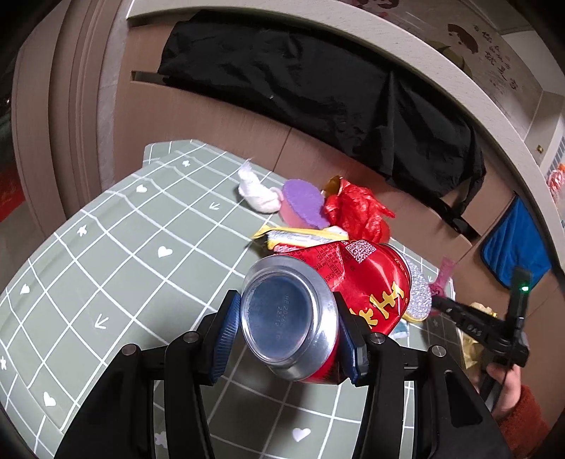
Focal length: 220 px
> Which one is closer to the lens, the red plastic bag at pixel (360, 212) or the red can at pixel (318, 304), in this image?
The red can is nearer the lens.
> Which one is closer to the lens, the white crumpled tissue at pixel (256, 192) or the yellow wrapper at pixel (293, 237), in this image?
The yellow wrapper is nearer the lens.
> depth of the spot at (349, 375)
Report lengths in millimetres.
Around 71 millimetres.
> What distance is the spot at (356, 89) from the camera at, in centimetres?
Around 25.0 centimetres.
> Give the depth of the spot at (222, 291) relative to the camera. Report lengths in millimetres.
Roughly 193 millimetres from the viewpoint.
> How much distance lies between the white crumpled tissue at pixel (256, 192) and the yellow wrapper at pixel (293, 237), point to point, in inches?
3.8 inches
